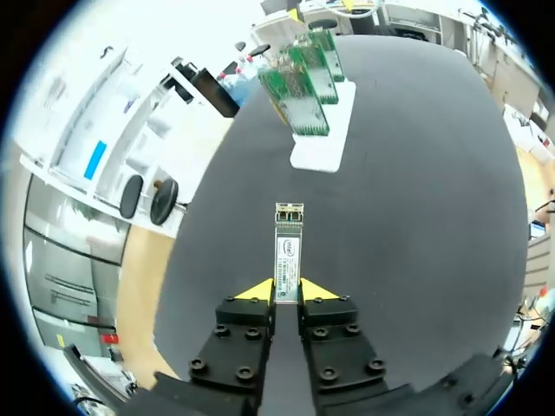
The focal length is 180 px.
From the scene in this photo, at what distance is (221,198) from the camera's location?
0.339 m

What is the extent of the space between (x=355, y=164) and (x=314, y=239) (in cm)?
12.6

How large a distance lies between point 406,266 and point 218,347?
0.212 m

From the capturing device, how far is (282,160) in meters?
0.309

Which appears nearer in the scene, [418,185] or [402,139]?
[418,185]

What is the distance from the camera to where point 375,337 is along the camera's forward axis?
160 millimetres

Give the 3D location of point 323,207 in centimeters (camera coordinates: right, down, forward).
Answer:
(5.3, -0.6, 24.9)

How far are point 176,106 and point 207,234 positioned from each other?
4.447 ft

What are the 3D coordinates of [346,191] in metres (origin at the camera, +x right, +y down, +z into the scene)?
(0.084, -0.029, 0.244)

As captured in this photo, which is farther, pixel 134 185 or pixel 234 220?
pixel 134 185

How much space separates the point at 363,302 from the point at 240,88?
2.024m

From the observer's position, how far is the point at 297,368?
17.8 centimetres

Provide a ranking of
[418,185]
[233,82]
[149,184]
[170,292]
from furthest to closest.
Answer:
[233,82], [149,184], [170,292], [418,185]

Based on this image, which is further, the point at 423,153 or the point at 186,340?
the point at 186,340

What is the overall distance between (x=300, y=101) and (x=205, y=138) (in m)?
1.140

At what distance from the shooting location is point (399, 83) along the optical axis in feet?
0.866

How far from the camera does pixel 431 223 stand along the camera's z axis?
17.8 cm

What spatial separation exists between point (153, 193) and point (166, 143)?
0.423 metres

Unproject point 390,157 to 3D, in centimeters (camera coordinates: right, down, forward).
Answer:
(15.5, -8.1, 23.0)

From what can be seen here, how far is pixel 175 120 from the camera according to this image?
1120 millimetres

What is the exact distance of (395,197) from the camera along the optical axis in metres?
0.211

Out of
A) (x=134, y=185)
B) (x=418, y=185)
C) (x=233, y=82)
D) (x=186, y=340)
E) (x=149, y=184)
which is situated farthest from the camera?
(x=233, y=82)

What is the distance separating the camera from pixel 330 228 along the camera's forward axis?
235mm
